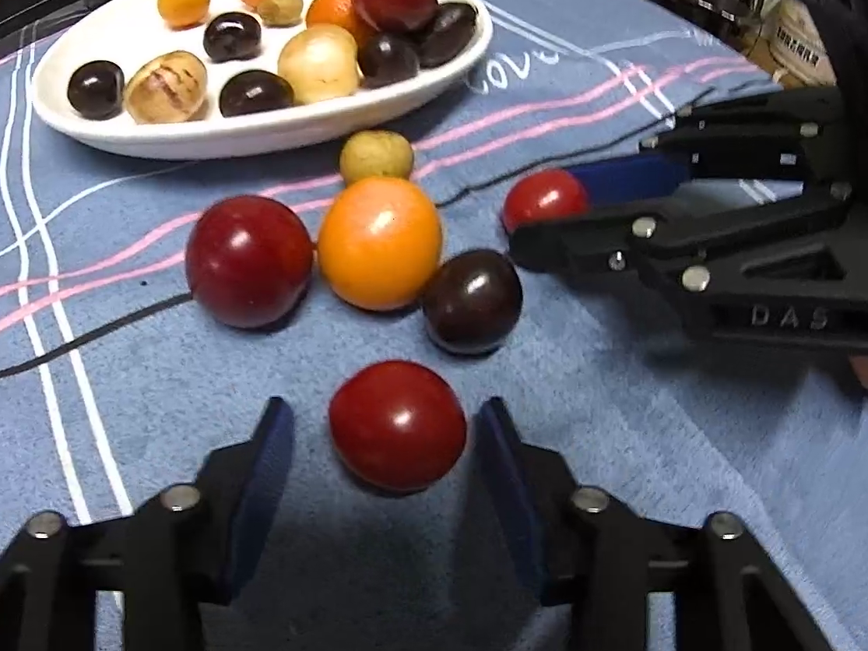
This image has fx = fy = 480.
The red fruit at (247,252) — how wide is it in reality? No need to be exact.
My estimate is 4 cm.
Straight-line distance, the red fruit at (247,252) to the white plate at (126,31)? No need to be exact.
Roughly 24 cm in a straight line.
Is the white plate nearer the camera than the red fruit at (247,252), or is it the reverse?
I'd say the red fruit.
